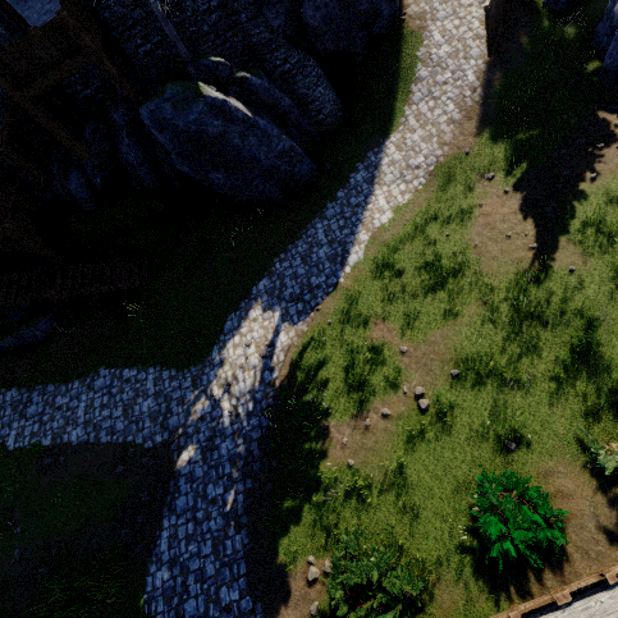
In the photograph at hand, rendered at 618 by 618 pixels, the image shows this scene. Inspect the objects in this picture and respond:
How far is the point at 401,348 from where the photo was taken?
12.8m

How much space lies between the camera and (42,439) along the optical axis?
16307 mm

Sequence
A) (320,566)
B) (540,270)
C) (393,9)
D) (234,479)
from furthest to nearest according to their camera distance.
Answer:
1. (393,9)
2. (234,479)
3. (540,270)
4. (320,566)

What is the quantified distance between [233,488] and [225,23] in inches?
672

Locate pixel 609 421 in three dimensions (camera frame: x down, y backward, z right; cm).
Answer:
(273, -969, 737)

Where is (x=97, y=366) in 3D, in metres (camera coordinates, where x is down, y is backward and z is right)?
(2.28, -17.42, -8.50)

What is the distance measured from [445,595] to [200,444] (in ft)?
28.1

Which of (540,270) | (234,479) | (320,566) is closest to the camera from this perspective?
(320,566)

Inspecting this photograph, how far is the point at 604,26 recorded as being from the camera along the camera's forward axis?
14.4 m

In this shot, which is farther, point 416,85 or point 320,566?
point 416,85

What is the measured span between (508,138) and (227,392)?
14015 millimetres

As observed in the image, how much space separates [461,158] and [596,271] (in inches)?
260

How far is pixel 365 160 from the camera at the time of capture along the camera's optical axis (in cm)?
1736

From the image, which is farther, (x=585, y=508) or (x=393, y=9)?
(x=393, y=9)

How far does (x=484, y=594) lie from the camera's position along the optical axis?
942 centimetres

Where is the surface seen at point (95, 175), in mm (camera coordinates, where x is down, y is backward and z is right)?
(-5741, -17868, -9058)

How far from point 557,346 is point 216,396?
36.4ft

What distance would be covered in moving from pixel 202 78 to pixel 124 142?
4.75 metres

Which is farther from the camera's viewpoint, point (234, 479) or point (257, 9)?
point (257, 9)

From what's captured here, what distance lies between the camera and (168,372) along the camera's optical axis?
16350 mm

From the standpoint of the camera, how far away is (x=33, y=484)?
1563 cm

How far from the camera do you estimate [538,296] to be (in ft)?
38.5

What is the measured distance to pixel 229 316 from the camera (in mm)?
16550
